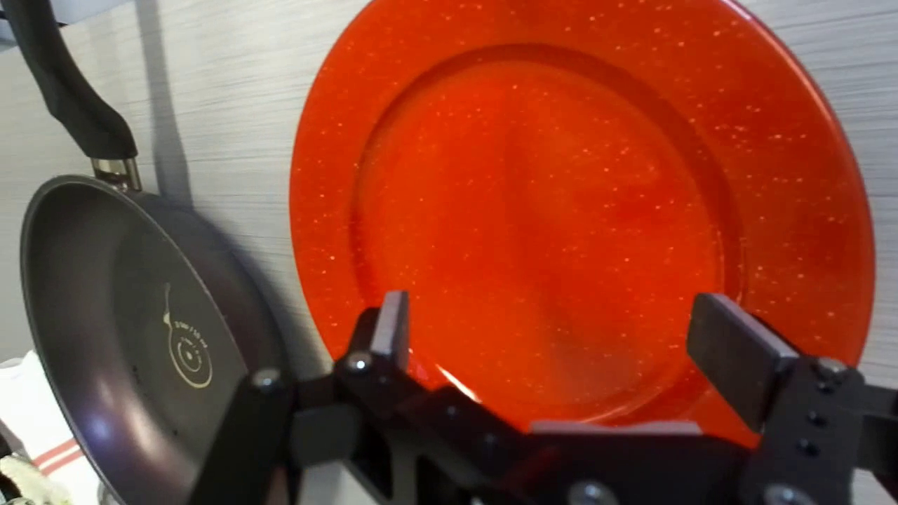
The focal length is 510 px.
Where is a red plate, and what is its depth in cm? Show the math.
Location: (575, 162)
Edge pixels: (291, 220), (869, 220)
Apparent size = 869 − 291 = 578 px
Physical size ≈ 25.9 cm
Depth = focal length × physical size / apparent size = 510 × 25.9 / 578 = 22.9 cm
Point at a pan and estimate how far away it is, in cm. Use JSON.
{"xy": [154, 330], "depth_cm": 46.5}
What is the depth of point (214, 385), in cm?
43.3
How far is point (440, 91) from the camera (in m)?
0.236
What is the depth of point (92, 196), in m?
0.387
